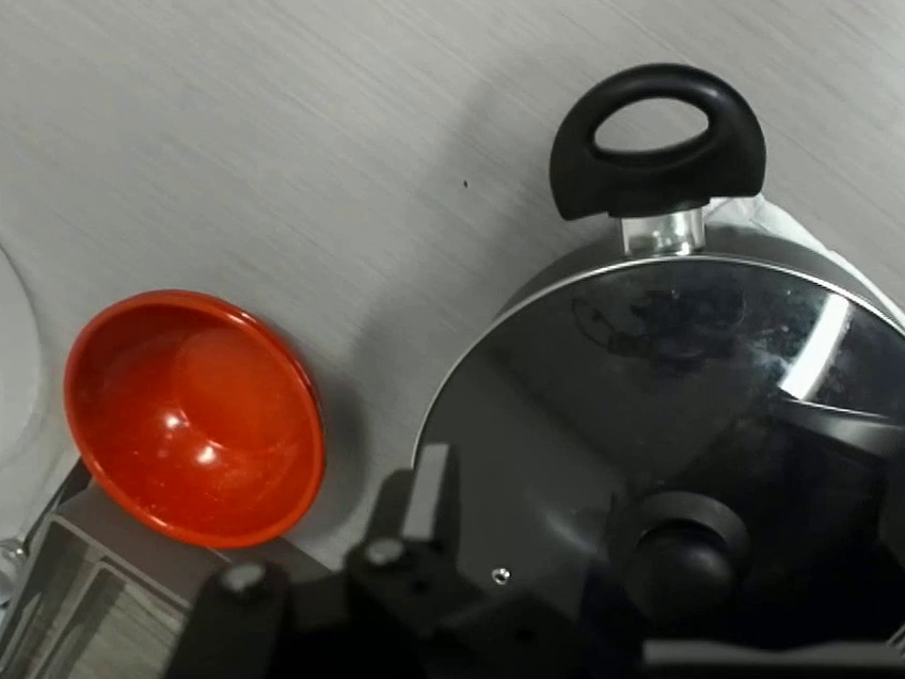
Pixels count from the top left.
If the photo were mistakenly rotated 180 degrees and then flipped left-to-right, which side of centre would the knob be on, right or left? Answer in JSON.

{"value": "right"}

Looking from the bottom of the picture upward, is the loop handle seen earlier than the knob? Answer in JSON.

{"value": "no"}

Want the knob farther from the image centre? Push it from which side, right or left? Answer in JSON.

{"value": "left"}

